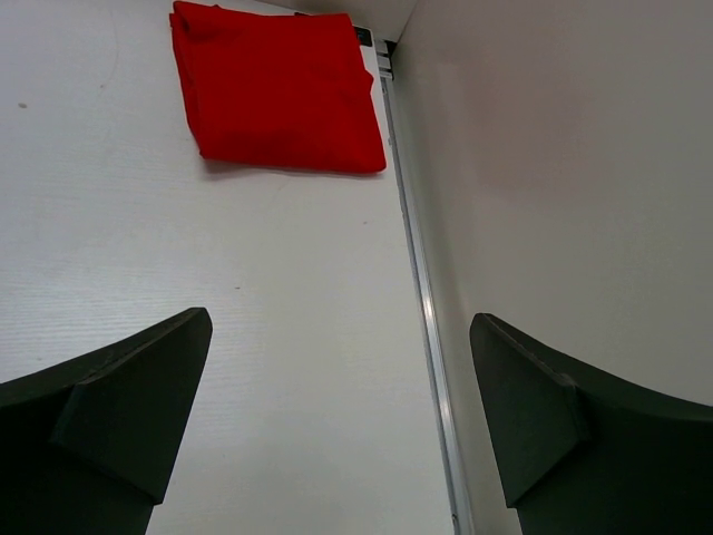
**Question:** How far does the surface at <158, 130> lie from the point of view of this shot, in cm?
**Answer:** ~45.2 cm.

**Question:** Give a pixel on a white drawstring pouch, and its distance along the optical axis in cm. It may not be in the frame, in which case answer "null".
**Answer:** null

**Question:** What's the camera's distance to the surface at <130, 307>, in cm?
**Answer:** ~38.0 cm.

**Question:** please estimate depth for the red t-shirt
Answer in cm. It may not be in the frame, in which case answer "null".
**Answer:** ~48.1 cm.

